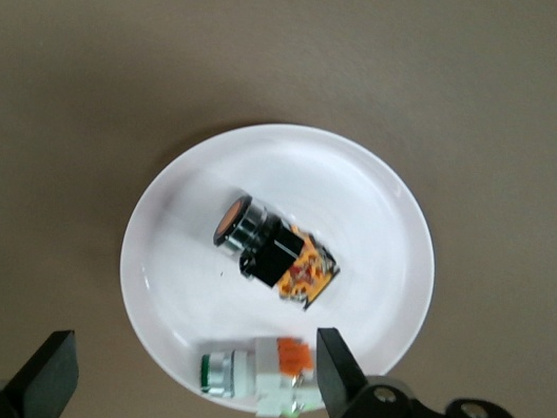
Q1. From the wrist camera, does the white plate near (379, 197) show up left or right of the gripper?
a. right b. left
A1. a

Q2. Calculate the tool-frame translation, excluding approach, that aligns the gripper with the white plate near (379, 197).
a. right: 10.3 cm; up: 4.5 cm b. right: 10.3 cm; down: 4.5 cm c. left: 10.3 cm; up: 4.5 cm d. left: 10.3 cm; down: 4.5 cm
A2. a

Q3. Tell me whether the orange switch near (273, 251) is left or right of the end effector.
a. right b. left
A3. a

